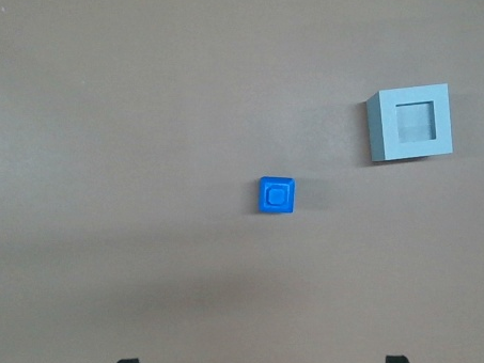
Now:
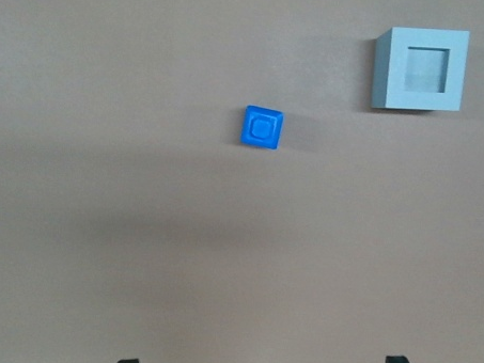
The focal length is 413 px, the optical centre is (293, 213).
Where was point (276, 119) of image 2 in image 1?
[288, 185]
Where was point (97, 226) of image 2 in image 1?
[135, 309]
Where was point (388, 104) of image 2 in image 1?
[387, 156]
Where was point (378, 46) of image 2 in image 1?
[369, 108]
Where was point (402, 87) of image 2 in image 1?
[397, 139]
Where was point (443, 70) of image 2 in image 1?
[431, 120]
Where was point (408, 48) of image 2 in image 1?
[396, 106]
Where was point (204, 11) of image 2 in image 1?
[211, 102]
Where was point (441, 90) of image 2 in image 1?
[433, 137]
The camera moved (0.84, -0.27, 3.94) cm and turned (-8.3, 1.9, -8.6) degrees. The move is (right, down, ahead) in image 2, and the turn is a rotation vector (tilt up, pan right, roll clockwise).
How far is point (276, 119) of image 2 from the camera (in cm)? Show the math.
In image 1: (288, 185)
Lens distortion: small
Without the rotation = (288, 185) rotated by (8.3, -1.9, 8.6) degrees = (283, 123)
Parallax in x = 283 - 276 = 7 px, too small to triangulate
Estimated depth ≈ 49.1 cm
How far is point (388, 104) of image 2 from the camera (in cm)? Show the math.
In image 1: (387, 156)
Lens distortion: small
Without the rotation = (387, 156) rotated by (8.3, -1.9, 8.6) degrees = (387, 108)
Parallax in y = 108 - 104 = 4 px, too small to triangulate
Estimated depth ≈ 49.3 cm
